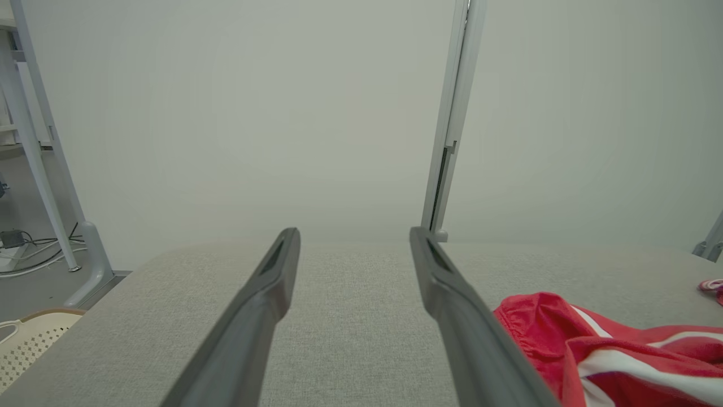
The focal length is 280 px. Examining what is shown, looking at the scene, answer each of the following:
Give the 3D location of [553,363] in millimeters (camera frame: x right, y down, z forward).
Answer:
(176, 133, 246)

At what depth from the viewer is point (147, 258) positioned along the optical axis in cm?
83.3

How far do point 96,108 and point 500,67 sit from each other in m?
0.989

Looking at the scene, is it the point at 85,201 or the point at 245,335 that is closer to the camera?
the point at 245,335

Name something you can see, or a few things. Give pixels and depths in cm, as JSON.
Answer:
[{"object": "garment", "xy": [609, 350], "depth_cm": 19.5}]

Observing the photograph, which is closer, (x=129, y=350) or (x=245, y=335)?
(x=245, y=335)

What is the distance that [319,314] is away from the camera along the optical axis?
1.025 ft

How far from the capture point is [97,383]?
0.233 meters

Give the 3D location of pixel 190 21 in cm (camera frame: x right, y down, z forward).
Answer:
(-37.6, -43.4, 58.8)

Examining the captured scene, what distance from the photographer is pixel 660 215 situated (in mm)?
847

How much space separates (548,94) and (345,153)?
0.542 meters

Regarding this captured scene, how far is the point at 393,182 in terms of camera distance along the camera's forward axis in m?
0.772

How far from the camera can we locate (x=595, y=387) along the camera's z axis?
196 mm

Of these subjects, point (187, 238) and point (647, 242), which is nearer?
point (187, 238)

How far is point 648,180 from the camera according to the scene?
0.795 m

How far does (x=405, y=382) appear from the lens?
241mm

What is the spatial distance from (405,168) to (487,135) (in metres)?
0.231

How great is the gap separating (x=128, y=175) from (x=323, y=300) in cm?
72.7
